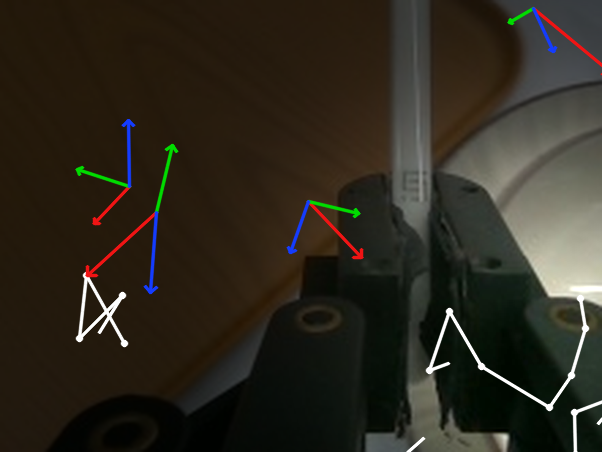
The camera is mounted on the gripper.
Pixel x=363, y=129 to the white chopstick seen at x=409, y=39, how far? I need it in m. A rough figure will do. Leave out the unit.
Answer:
0.15
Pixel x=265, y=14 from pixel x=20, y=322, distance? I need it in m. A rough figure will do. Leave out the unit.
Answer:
0.16
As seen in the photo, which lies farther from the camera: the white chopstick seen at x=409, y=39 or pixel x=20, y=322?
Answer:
pixel x=20, y=322
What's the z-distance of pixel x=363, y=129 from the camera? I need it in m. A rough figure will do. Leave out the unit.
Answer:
0.24
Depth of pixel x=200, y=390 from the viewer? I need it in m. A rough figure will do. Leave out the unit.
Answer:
0.21
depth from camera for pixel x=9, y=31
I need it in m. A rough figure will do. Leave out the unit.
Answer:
0.27
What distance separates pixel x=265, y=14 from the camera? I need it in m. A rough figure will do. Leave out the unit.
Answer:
0.26
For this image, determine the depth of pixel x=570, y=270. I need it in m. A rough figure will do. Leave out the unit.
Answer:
0.19
